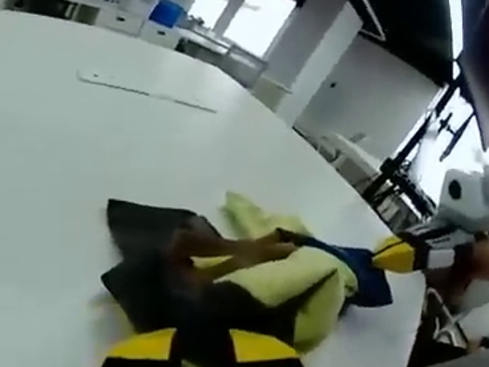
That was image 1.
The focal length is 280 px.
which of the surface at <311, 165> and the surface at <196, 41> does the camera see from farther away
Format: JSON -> {"answer": "surface at <196, 41>"}
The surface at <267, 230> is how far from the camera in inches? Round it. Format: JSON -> {"answer_in": 12}
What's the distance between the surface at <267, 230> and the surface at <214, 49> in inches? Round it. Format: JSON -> {"answer_in": 120}
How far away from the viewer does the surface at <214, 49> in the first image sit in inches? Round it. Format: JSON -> {"answer_in": 114}
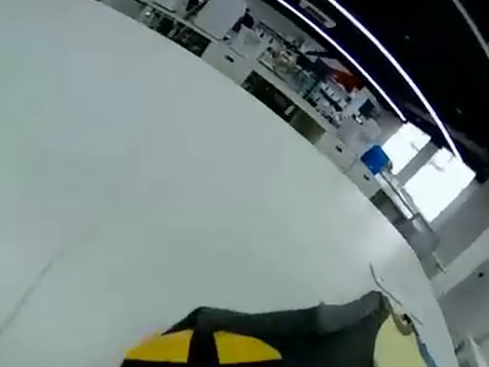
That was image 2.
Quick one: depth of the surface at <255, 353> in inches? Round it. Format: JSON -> {"answer_in": 3}
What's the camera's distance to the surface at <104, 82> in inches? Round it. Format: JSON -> {"answer_in": 13}
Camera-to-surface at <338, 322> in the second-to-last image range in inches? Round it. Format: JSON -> {"answer_in": 10}
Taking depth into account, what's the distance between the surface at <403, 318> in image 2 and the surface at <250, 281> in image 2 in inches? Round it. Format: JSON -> {"answer_in": 16}
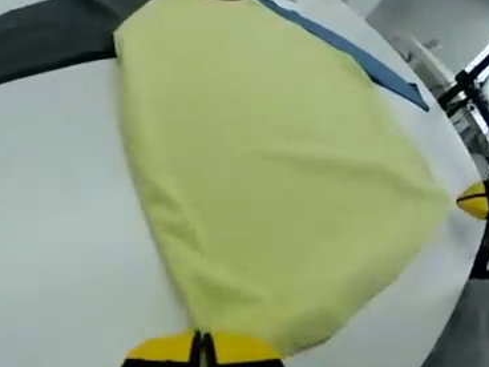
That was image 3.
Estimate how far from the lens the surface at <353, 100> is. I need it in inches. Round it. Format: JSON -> {"answer_in": 13}
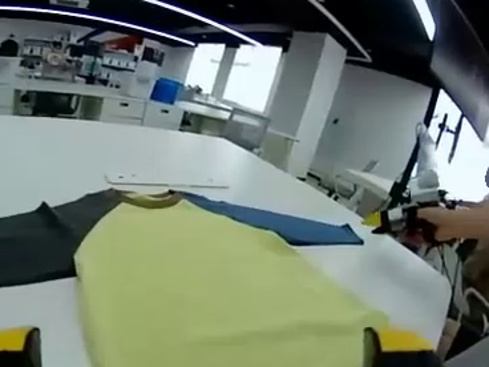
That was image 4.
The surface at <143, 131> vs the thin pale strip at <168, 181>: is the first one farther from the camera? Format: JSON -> {"answer": true}
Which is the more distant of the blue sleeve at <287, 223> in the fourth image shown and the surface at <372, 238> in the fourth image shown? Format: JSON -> {"answer": "surface at <372, 238> in the fourth image shown"}
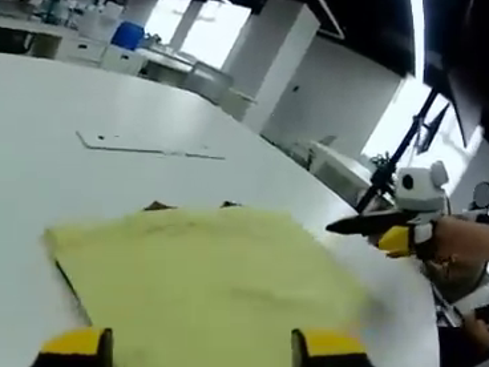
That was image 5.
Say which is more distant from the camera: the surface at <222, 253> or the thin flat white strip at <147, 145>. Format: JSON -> {"answer": "thin flat white strip at <147, 145>"}
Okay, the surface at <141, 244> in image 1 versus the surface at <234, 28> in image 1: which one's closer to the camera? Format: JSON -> {"answer": "surface at <141, 244> in image 1"}
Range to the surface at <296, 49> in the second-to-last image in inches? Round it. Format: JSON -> {"answer_in": 180}
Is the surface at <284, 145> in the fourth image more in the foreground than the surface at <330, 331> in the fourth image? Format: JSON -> {"answer": false}
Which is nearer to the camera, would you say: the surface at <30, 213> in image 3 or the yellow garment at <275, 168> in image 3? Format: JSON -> {"answer": "surface at <30, 213> in image 3"}
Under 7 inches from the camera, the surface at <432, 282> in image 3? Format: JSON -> {"answer": false}
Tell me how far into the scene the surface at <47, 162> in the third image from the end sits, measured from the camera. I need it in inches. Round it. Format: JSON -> {"answer_in": 5}
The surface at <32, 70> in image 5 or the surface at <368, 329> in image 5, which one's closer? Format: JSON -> {"answer": "surface at <368, 329> in image 5"}
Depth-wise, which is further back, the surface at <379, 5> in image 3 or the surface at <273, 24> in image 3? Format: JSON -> {"answer": "surface at <379, 5> in image 3"}
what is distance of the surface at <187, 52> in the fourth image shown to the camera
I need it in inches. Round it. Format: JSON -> {"answer_in": 258}
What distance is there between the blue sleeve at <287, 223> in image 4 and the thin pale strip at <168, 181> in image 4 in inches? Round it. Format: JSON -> {"answer_in": 11}
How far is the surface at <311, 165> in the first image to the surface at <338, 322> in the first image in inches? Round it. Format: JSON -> {"answer_in": 19}
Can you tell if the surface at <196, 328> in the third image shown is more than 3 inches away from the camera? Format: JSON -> {"answer": true}
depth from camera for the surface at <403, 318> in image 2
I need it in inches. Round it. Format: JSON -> {"answer_in": 18}
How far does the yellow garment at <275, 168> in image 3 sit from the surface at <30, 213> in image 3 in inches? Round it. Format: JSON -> {"answer_in": 6}
